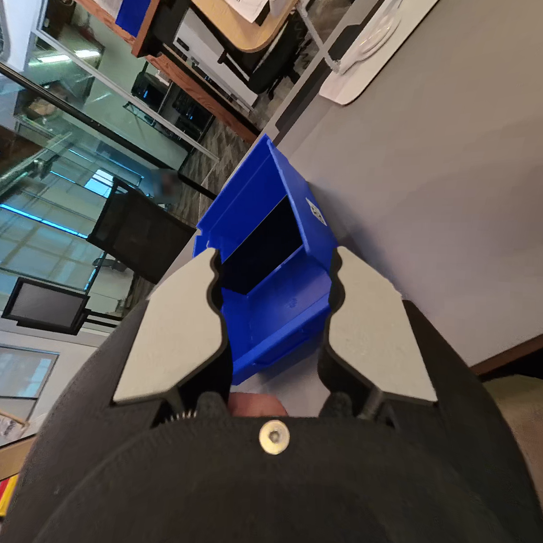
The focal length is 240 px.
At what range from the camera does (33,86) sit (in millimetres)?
1342

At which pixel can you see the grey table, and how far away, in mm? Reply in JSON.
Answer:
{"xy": [441, 198], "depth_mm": 226}

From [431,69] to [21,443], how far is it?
128.1 cm

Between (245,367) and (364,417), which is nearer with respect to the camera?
(364,417)

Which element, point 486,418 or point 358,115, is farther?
point 358,115

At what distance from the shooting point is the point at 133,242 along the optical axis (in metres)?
1.26

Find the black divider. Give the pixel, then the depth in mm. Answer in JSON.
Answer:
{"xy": [262, 254], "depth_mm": 358}

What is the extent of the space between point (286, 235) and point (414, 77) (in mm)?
267

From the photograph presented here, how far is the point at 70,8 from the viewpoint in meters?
3.48

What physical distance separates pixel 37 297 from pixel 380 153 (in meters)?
1.73

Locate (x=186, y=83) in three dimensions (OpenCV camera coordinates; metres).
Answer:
(-0.788, -1.772, 2.288)

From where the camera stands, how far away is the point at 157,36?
1.32 m

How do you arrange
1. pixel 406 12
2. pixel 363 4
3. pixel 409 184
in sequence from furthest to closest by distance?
pixel 363 4
pixel 406 12
pixel 409 184

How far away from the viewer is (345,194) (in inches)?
13.10

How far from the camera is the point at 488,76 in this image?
0.23m

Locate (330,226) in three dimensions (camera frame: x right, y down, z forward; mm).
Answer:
(82, -62, 331)

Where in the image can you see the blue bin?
(278, 323)

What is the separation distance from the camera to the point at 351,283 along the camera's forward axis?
0.319 feet

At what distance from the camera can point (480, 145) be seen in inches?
8.52

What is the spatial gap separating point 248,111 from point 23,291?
12.254 ft
